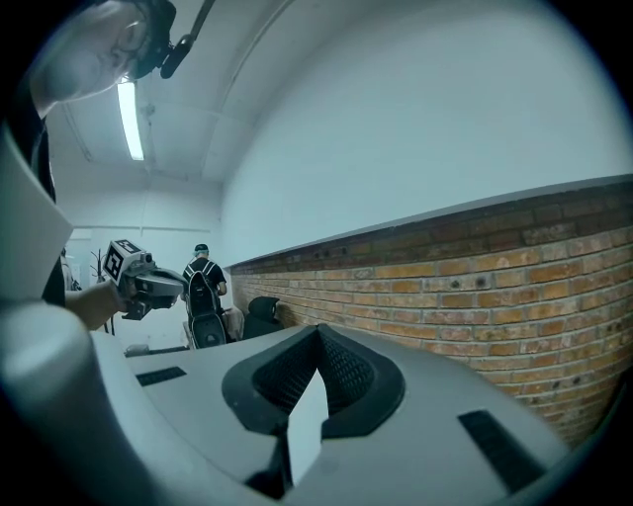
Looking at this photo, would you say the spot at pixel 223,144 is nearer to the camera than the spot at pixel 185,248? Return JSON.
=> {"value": true}
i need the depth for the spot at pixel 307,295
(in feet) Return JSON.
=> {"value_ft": 3.1}
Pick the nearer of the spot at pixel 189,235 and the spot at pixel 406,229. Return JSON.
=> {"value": "spot at pixel 406,229"}
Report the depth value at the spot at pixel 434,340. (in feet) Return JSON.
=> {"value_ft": 1.4}
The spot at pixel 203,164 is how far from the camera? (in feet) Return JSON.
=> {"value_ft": 6.6}
